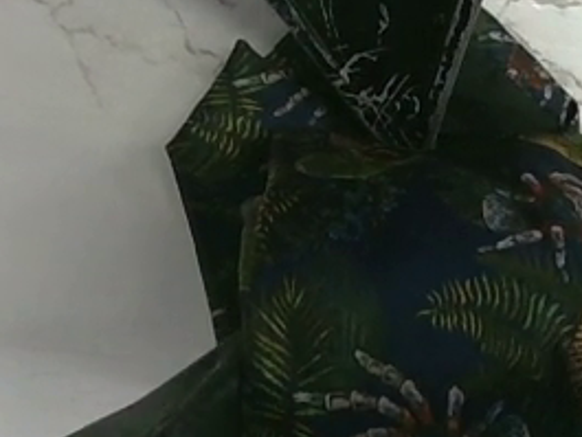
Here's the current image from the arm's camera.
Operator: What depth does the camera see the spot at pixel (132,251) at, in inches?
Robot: 7.8 inches
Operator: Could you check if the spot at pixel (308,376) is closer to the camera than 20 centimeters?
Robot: yes
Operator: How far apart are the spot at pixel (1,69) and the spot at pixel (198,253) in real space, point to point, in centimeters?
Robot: 5.7 centimeters
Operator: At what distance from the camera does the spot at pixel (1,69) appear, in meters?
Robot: 0.196 meters
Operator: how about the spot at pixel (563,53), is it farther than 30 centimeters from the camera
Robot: no
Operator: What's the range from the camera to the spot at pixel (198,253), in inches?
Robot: 7.5 inches
